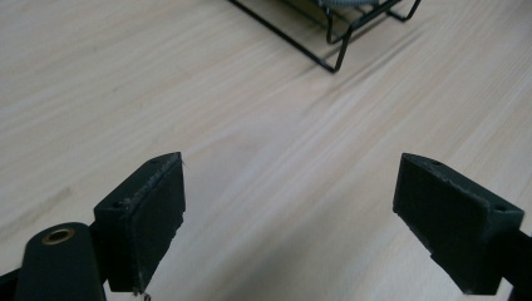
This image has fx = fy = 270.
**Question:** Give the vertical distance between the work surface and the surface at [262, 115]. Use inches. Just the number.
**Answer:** 0.0

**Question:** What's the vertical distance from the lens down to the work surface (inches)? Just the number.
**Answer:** 5.9

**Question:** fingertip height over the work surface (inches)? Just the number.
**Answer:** 2.0

